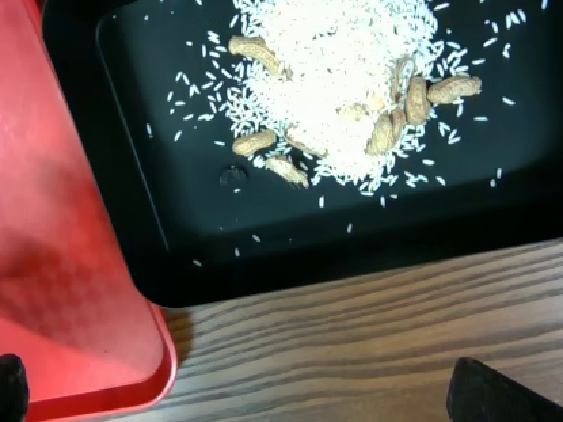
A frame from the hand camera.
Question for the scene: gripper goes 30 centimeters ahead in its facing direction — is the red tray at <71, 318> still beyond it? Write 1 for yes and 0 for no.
0

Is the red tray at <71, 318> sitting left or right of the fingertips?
left

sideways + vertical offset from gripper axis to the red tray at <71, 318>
left by 12.4 centimeters, down by 13.2 centimeters

